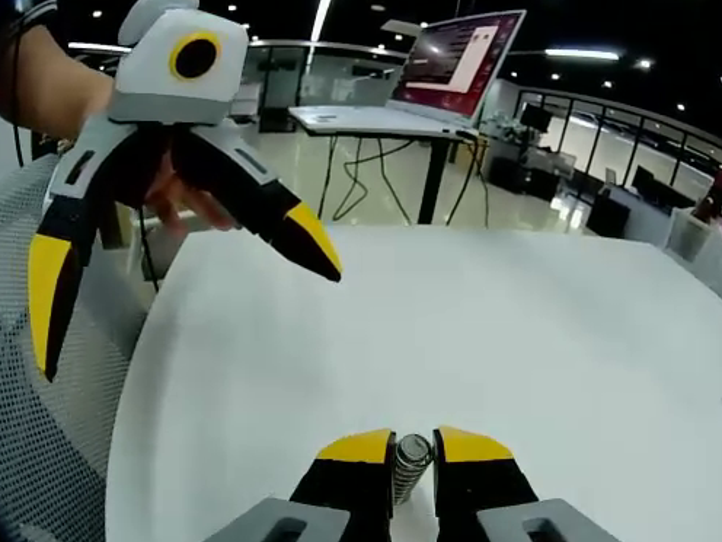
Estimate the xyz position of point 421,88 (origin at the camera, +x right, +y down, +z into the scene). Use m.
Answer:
(0.110, -0.380, 0.548)

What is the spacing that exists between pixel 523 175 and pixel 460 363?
5025 mm

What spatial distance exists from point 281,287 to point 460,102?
404 mm

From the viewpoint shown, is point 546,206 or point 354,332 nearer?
point 354,332

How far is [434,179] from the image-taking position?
69.5 centimetres

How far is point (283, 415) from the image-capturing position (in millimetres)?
170

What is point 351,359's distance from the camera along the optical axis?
8.58 inches

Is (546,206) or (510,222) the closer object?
(510,222)

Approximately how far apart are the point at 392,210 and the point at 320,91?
11.550ft

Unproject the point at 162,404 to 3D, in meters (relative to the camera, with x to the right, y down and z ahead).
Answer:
(-0.137, 0.083, 0.160)

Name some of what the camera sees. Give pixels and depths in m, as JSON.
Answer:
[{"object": "small coiled metal spring", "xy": [409, 464], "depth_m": 0.103}]

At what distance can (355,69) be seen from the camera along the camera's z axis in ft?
15.393

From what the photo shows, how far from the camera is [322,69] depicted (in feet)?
15.381

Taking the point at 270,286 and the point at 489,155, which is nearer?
the point at 270,286

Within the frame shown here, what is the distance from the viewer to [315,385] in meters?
0.194

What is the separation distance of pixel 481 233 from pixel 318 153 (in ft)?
13.392

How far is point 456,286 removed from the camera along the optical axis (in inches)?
12.48

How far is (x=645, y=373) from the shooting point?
0.203 m
